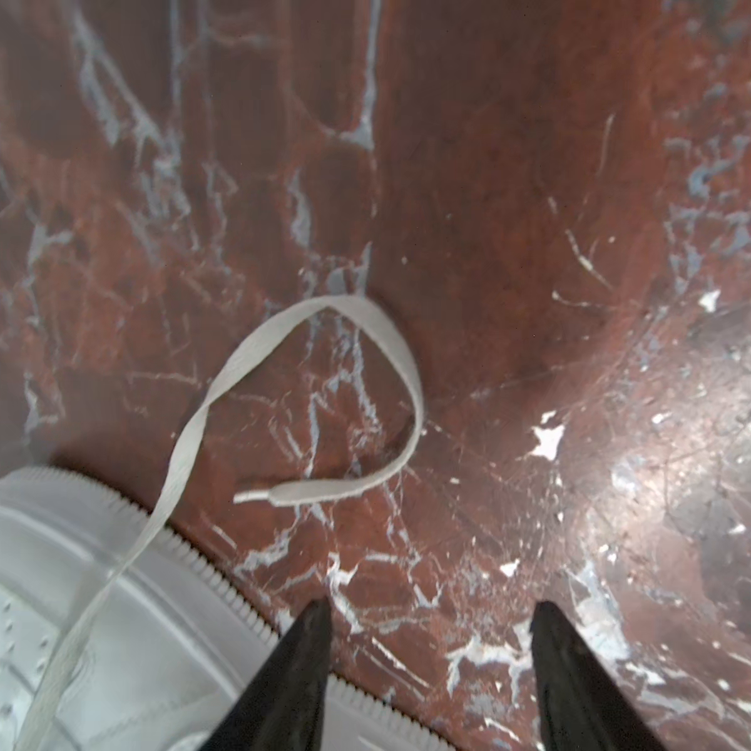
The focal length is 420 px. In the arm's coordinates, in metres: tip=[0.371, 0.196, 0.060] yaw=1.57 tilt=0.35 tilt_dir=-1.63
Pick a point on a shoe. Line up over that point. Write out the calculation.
Shoe: pixel (113, 639)
Where the gripper would land: (473, 479)
Gap right in the image ≈ -0.126 m
Gap up in the image ≈ -0.068 m
Image right, in the arm's axes = (cos(yaw), sin(yaw)) = (cos(1.57), sin(1.57)) = (0.001, 1.000)
Image up, in the arm's axes = (-sin(yaw), cos(yaw)) = (-1.000, 0.001)
Move = gap right × image right + gap up × image up = -0.126 × (0.001, 1.000) + (-0.068) × (-1.000, 0.001) = (0.068, -0.126) m
Goal = tip + move = (0.371, 0.196) + (0.068, -0.126) = (0.439, 0.070) m
Length of the move = √(0.068² + (-0.126)²) = 0.143 m
Lined up to begin with (within 0.02 m)? 0.143 ≥ 0.02, so no
